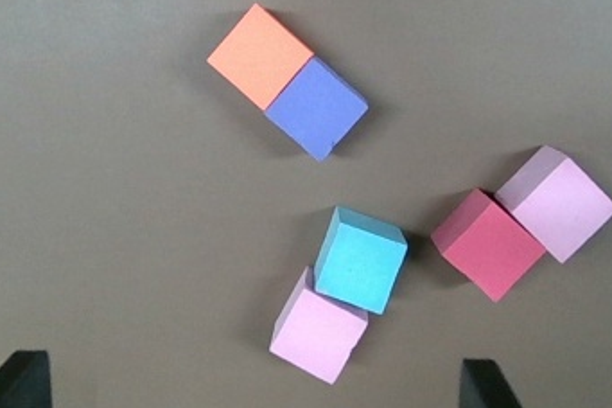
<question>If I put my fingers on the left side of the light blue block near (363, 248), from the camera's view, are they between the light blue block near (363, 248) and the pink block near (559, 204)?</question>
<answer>no</answer>
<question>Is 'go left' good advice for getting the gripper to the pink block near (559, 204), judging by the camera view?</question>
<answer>no</answer>
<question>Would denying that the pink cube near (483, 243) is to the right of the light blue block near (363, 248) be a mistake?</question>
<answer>yes</answer>
